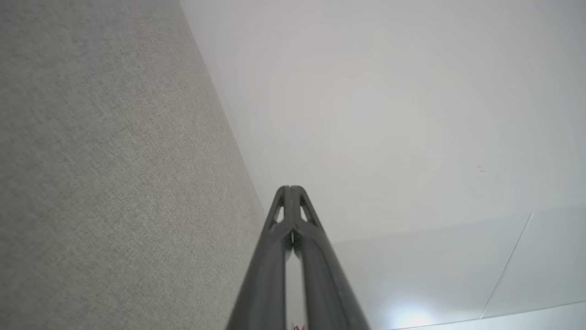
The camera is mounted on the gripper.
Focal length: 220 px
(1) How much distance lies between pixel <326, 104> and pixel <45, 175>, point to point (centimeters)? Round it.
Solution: Roughly 44 cm.
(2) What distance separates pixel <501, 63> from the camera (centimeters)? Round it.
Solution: Roughly 42 cm.
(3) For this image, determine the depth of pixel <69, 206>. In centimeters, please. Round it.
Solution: Roughly 13 cm.
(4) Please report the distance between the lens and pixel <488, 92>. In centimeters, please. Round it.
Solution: Roughly 45 cm.
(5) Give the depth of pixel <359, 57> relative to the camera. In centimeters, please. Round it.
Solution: Roughly 43 cm.
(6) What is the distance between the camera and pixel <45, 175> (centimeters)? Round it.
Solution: Roughly 12 cm.
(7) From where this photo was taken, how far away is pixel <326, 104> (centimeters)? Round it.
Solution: Roughly 48 cm.
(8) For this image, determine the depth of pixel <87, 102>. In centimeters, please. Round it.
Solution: Roughly 15 cm.
